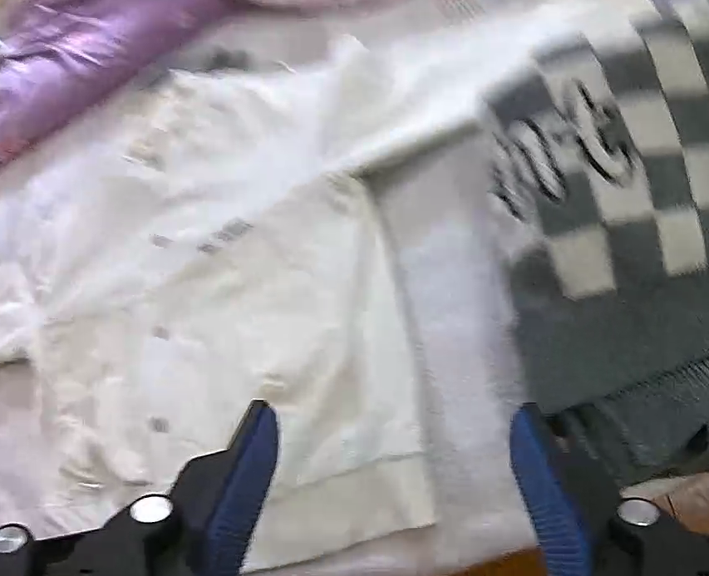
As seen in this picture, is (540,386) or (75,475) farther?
(75,475)

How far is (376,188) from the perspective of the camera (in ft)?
1.682

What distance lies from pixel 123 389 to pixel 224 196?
0.250m

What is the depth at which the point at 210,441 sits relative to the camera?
460 millimetres

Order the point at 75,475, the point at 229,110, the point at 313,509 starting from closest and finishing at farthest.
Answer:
1. the point at 313,509
2. the point at 75,475
3. the point at 229,110

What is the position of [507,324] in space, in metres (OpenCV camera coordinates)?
(0.123, 0.029, 0.401)

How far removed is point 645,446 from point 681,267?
125 millimetres

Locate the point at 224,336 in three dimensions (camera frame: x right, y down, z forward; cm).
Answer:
(-13.0, 4.8, 50.3)

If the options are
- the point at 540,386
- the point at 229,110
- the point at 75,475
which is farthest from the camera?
the point at 229,110

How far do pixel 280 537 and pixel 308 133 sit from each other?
1.401 feet

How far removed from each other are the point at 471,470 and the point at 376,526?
0.091m

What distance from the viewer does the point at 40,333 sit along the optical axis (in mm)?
613

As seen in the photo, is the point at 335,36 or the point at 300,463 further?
the point at 335,36

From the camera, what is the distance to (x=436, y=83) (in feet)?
1.748

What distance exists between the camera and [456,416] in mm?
390

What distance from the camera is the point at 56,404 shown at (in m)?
0.558

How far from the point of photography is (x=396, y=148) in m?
0.510

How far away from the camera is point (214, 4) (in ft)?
2.561

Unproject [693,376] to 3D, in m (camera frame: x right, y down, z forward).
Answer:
(0.214, 0.056, 0.272)

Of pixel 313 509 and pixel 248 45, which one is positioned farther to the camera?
pixel 248 45

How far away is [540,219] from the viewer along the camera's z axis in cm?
33.6

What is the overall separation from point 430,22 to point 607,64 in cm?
34.1

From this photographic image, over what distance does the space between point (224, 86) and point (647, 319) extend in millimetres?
580
